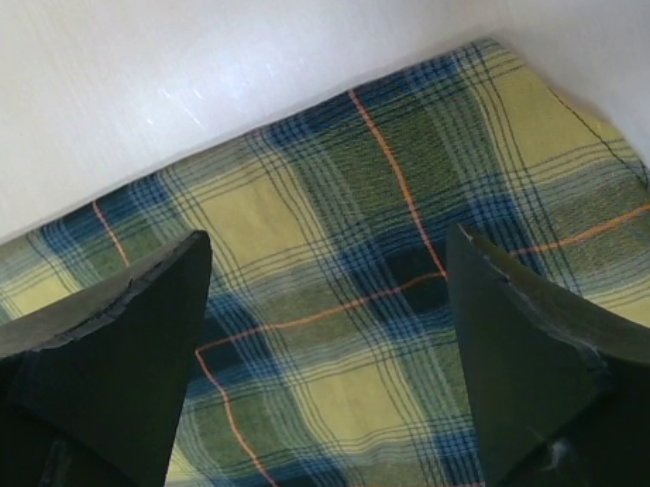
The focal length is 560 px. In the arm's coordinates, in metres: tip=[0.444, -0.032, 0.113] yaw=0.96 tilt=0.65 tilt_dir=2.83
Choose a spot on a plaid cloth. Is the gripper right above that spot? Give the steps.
Plaid cloth: pixel (326, 393)
Where the gripper would land: (376, 168)
Gap right in the picture ≈ -0.025 m
Gap up in the picture ≈ -0.111 m
Picture right, in the arm's axes = (cos(yaw), sin(yaw)) = (cos(0.96), sin(0.96)) = (0.574, 0.819)
Picture up, in the arm's axes = (-sin(yaw), cos(yaw)) = (-0.819, 0.574)
Move = gap right * picture right + gap up * picture up = -0.025 * (0.574, 0.819) + (-0.111) * (-0.819, 0.574) = (0.077, -0.084) m
Target = tip + move = (0.444, -0.032) + (0.077, -0.084) = (0.521, -0.116) m
Distance to move = sqrt(0.077^2 + (-0.084)^2) = 0.114 m
Lined up (within 0.02 m)? 0.114 >= 0.02, so no
